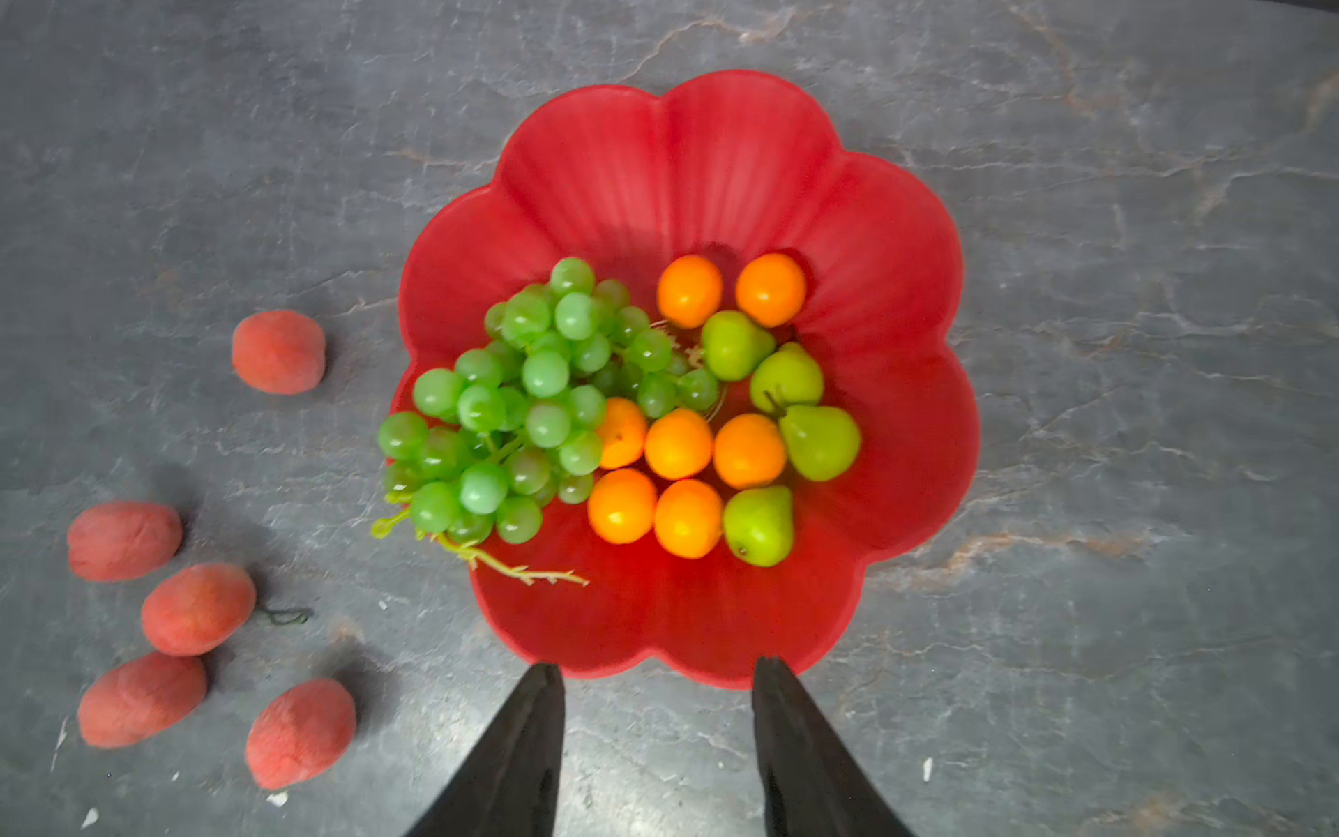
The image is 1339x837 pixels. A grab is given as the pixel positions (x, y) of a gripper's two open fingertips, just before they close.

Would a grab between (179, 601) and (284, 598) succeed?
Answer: Yes

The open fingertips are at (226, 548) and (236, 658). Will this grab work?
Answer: Yes

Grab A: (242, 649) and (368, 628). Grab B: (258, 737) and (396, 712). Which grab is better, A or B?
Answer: B

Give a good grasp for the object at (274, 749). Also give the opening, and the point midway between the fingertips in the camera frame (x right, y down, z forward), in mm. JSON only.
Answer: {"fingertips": [[309, 658], [344, 784]], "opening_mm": 60, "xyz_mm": [-167, 145, 239]}

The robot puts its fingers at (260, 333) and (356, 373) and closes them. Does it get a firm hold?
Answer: Yes

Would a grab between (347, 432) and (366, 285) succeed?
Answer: No

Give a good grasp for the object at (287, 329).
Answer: [[282, 413], [320, 304]]

